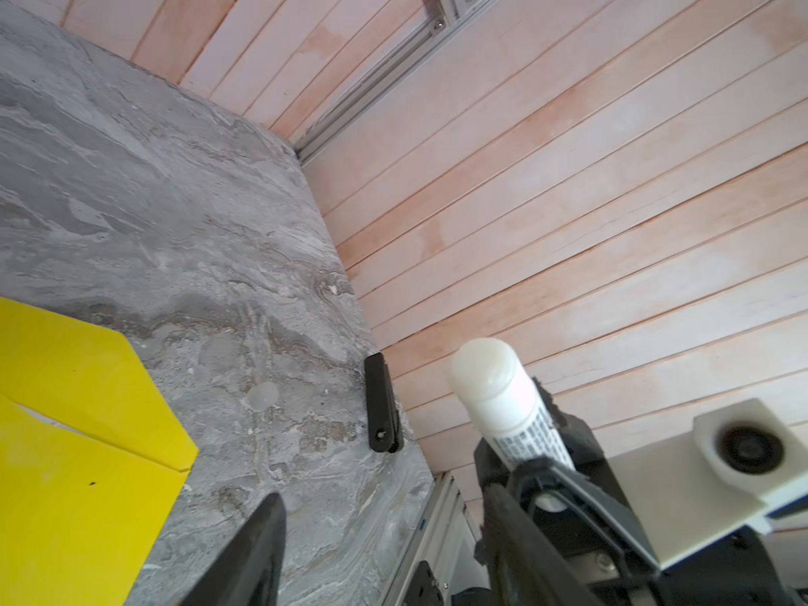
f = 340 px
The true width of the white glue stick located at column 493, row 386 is 2.4 cm.
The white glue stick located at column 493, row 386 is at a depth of 10.7 cm.
